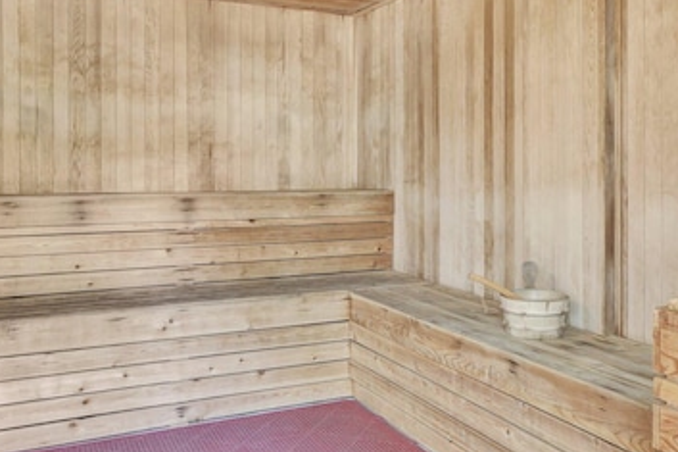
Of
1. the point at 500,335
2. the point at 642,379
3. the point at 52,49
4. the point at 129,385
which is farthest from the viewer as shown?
the point at 52,49

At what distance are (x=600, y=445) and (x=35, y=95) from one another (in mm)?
3395

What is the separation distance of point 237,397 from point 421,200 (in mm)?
1452

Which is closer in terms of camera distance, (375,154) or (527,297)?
(527,297)

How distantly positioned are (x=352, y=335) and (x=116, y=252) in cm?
131

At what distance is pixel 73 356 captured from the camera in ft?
10.7

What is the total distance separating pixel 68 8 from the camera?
398 centimetres

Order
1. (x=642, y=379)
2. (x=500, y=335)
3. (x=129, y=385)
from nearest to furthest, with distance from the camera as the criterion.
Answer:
(x=642, y=379), (x=500, y=335), (x=129, y=385)

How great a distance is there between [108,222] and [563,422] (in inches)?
99.4

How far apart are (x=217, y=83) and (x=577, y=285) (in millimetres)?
2595

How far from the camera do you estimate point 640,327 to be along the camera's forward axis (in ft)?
8.35

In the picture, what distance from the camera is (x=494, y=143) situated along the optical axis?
3294mm

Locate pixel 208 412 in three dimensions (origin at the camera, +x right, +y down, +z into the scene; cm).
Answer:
(-62, 89, 349)

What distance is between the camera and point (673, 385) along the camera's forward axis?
5.19 feet

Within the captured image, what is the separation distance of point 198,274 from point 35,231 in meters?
0.83

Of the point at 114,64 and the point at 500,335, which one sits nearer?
the point at 500,335

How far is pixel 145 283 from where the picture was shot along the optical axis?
3.83 meters

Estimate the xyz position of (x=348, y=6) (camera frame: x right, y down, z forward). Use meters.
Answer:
(0.07, -1.42, 4.41)

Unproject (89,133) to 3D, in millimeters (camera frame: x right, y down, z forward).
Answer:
(-1417, -536, 4086)

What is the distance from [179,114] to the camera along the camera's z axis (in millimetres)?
4282

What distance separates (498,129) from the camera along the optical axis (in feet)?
10.7

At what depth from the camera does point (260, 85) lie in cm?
448
